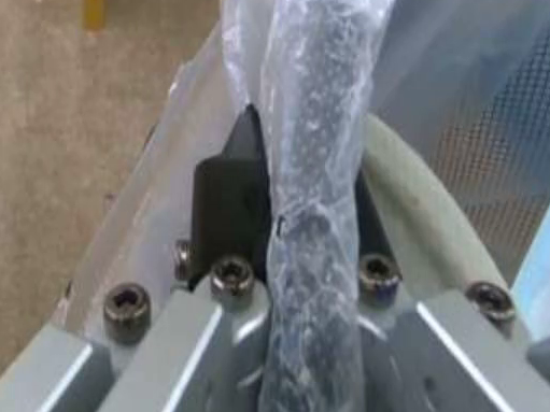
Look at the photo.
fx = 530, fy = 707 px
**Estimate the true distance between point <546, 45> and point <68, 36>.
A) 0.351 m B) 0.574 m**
B

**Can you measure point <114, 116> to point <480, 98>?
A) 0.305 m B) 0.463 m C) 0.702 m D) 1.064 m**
B

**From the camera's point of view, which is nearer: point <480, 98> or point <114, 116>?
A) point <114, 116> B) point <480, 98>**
B

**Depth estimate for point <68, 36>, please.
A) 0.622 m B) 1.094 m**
A

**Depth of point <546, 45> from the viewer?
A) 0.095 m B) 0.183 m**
B

